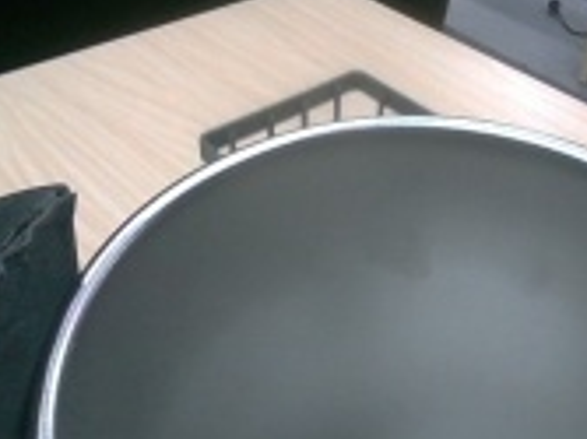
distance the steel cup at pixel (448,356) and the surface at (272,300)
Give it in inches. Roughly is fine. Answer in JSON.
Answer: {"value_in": 1}
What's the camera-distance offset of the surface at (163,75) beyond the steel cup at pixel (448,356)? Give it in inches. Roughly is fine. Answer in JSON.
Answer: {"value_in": 17}
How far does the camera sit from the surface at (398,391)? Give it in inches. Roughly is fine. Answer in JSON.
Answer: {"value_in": 5}
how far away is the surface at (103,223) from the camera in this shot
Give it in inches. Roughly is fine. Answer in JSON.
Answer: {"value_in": 17}
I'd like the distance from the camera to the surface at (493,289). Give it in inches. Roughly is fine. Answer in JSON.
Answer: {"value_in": 4}
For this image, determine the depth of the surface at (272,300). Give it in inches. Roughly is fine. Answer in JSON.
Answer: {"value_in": 4}
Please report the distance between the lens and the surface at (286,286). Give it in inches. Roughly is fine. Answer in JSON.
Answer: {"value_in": 4}
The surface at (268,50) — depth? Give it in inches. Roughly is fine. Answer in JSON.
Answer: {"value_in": 23}
